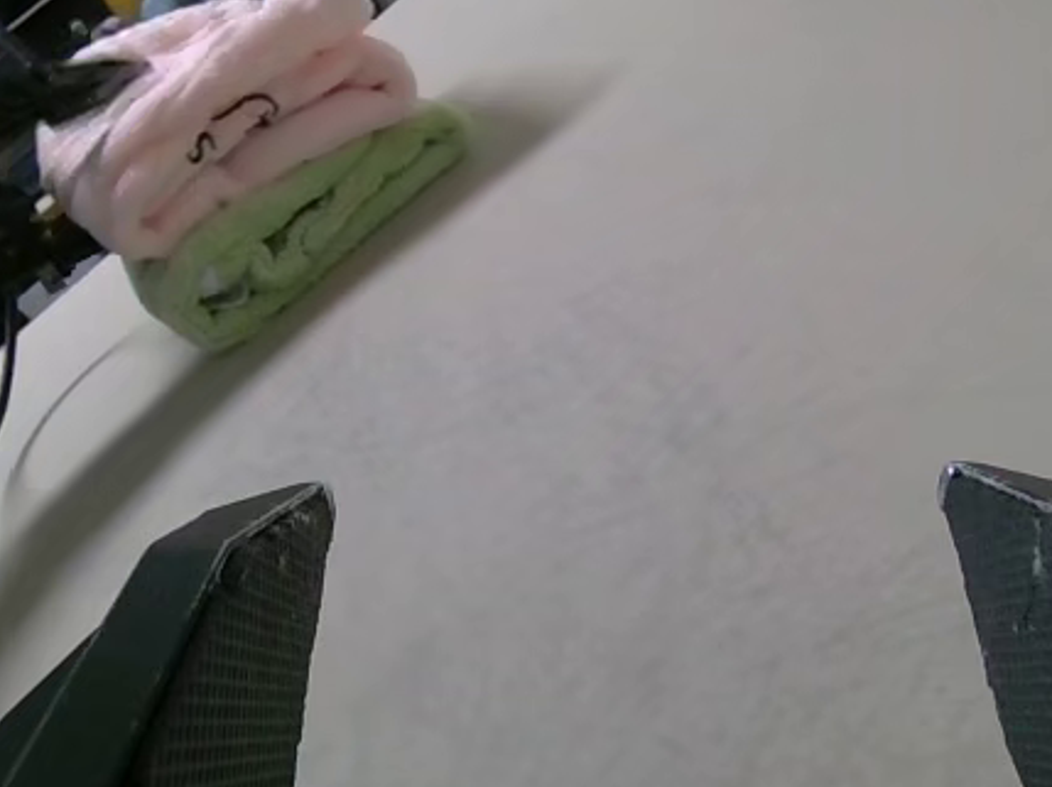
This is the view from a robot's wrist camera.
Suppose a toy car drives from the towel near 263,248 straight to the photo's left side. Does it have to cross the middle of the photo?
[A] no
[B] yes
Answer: A
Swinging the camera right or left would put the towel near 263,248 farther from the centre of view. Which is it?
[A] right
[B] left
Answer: A
